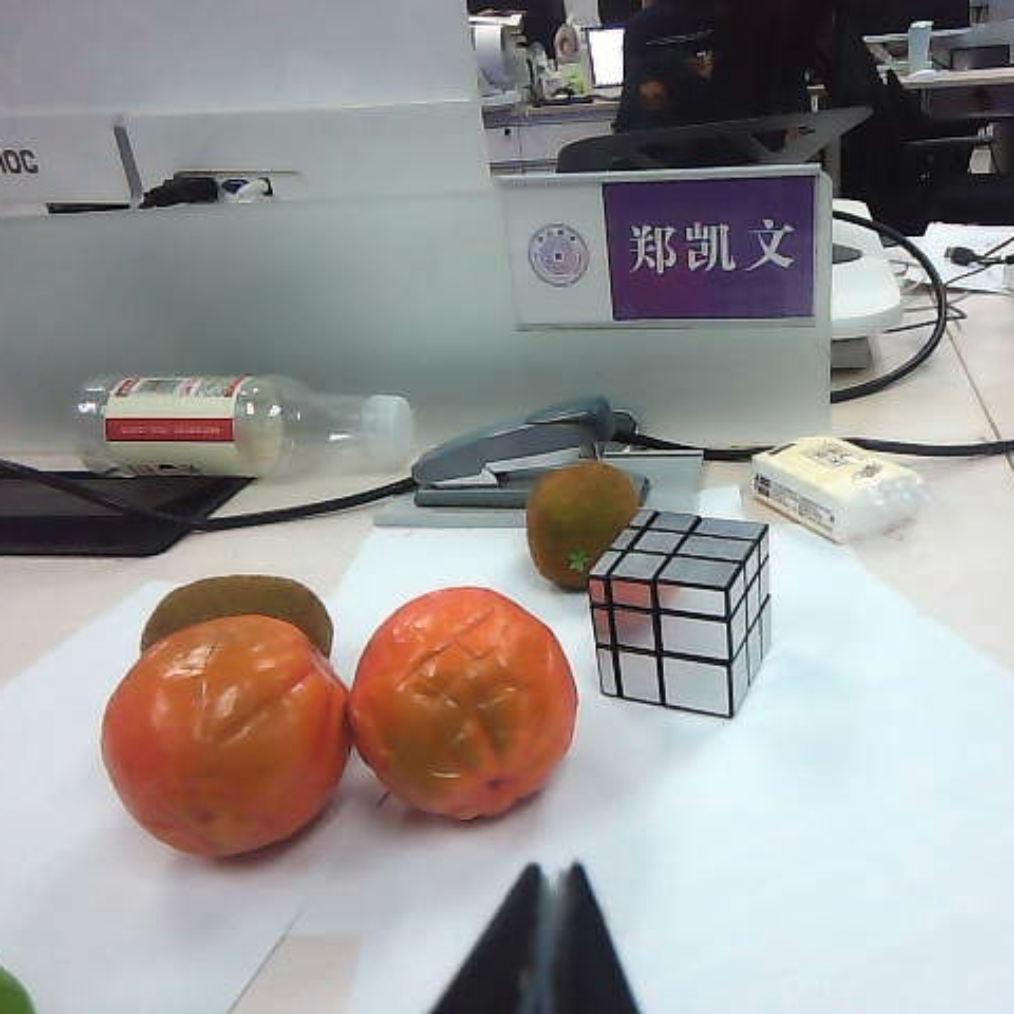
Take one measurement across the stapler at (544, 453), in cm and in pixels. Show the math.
Physical size ≈ 14.2 cm
Opposite edges: (415, 497), (633, 424)
Apparent size = √((633 - 415)² + (497 - 424)²) = 230 px
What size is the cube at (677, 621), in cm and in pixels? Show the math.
Physical size ≈ 7.8 cm
Opposite edges: (666, 706), (691, 516)
Apparent size = √((691 - 666)² + (706 - 516)²) = 192 px
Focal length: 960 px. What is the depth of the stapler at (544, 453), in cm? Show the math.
Distance = focal length × physical size / apparent size = 960 × 14.2 / 230 = 59.3 cm
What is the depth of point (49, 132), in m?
0.805
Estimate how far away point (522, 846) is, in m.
0.320
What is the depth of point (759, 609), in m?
0.391
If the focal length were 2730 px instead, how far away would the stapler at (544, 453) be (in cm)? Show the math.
Distance = focal length × physical size / apparent size = 2730 × 14.2 / 230 = 168.5 cm
